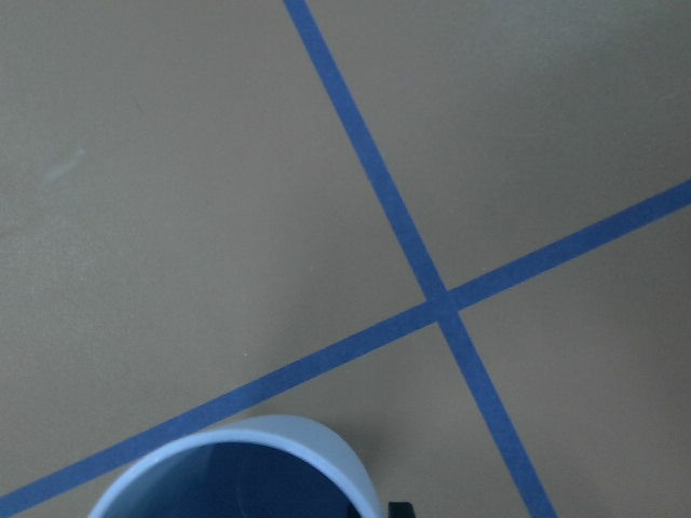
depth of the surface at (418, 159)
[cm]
23.6
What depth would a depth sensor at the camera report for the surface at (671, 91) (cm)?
22.9
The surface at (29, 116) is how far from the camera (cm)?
25.8
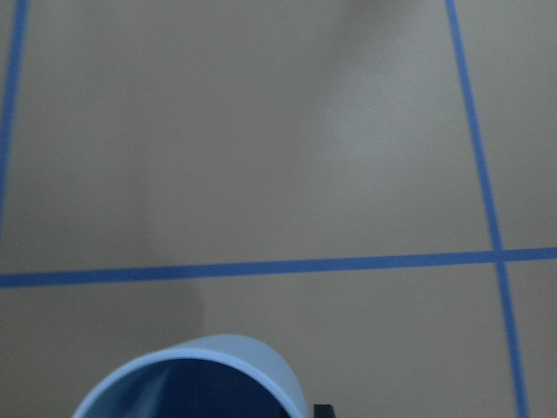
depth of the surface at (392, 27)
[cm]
38.7
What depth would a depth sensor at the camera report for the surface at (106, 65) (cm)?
33.6
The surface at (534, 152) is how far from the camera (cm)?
37.9
